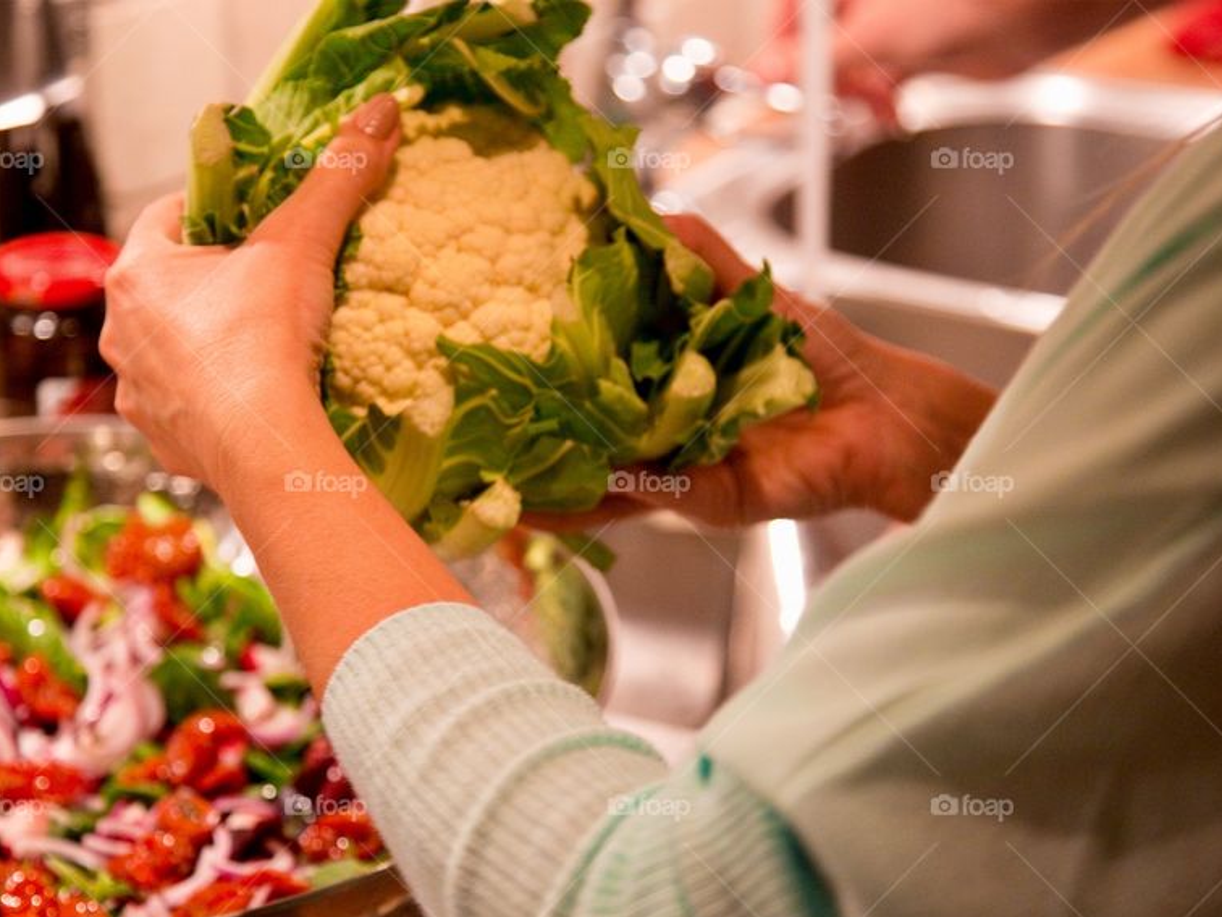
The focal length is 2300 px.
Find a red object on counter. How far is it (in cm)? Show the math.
Position in the image: (52, 321)
Endpoints: (46, 233), (57, 414)
Apparent span = √((57 − 46)² + (414 − 233)²) = 181 px
True span ≈ 8.9 cm
Distance = focal length × true span / apparent span = 2300 × 8.9 / 181 = 113.1 cm
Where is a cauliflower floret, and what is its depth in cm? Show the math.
Position in the image: (455, 257)
Endpoints: (361, 406), (532, 131)
Apparent span = √((532 − 361)² + (406 − 131)²) = 324 px
True span ≈ 12.3 cm
Distance = focal length × true span / apparent span = 2300 × 12.3 / 324 = 87.3 cm
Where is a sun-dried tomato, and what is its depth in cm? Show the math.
Position in the image: (236, 895)
Endpoints: (172, 912), (307, 883)
Apparent span = √((307 − 172)² + (912 − 883)²) = 138 px
True span ≈ 5.4 cm
Distance = focal length × true span / apparent span = 2300 × 5.4 / 138 = 90.0 cm
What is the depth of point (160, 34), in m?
1.270
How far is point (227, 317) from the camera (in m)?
0.791
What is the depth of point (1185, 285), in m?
0.653
